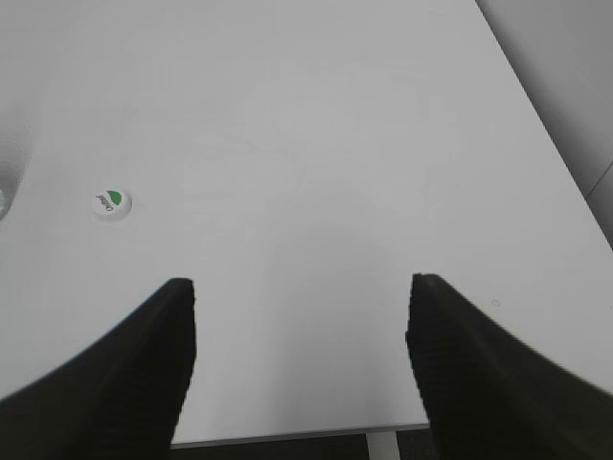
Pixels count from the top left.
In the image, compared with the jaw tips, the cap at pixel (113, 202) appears higher.
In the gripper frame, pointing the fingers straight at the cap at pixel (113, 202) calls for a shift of 16.0 centimetres to the left and 8.8 centimetres down.
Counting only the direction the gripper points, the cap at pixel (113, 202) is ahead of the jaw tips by 28.0 centimetres.
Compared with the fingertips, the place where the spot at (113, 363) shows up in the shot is lower.
